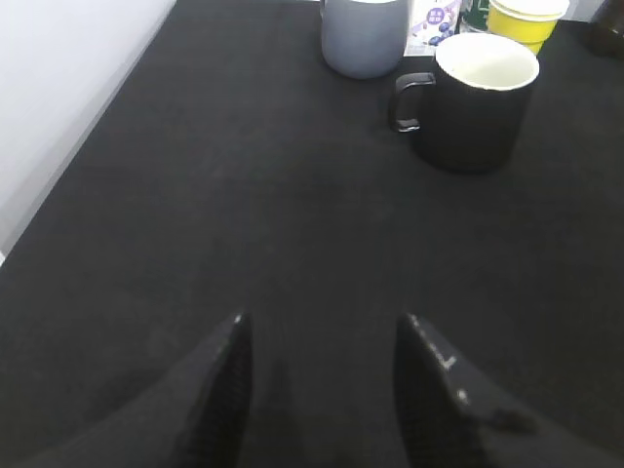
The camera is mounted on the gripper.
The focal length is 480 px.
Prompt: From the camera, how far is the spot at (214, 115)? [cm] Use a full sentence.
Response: In camera coordinates, the spot at (214, 115) has a depth of 46.4 cm.

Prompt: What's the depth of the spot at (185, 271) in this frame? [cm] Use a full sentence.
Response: The estimated depth of the spot at (185, 271) from the camera is 34.3 cm.

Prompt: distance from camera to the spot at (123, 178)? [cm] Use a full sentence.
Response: The distance between the camera and the spot at (123, 178) comes out to 40.4 cm.

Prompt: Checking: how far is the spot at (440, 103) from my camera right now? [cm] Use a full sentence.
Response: In this image, the depth of the spot at (440, 103) is roughly 38.8 cm.

